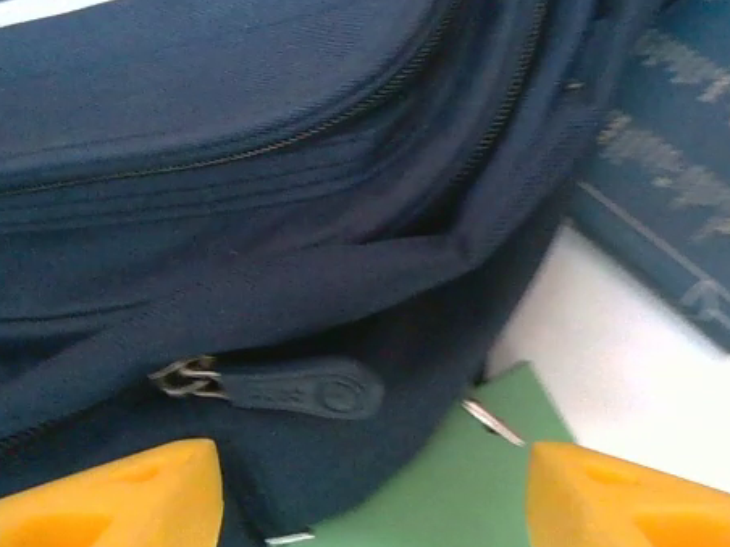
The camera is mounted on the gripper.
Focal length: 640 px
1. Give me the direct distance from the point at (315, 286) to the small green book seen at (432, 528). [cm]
About 7.1 centimetres
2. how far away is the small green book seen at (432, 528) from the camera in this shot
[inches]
About 6.1 inches
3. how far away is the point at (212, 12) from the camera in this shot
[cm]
About 15.1 centimetres
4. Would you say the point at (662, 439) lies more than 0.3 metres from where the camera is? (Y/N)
N
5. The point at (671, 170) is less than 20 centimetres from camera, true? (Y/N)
Y
